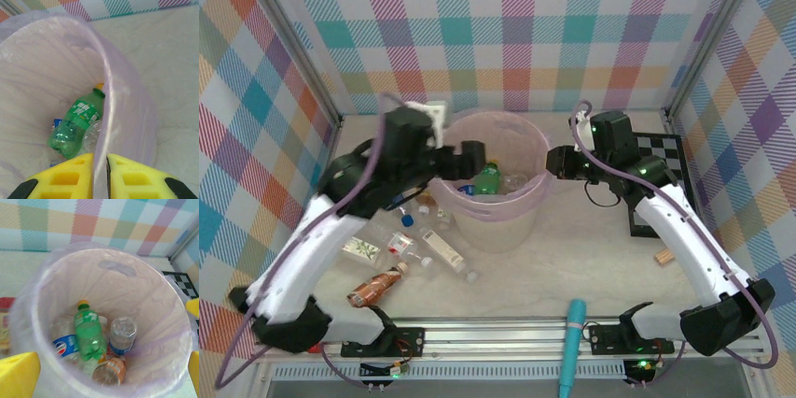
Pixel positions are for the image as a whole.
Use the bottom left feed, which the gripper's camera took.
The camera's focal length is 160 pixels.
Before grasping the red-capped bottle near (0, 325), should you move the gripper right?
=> no
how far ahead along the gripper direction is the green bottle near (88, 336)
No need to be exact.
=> Roughly 207 millimetres ahead of the tips.
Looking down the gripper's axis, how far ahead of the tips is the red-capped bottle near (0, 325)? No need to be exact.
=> Looks like 259 millimetres.
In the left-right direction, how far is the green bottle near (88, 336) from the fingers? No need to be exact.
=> Probably 53 millimetres to the left.
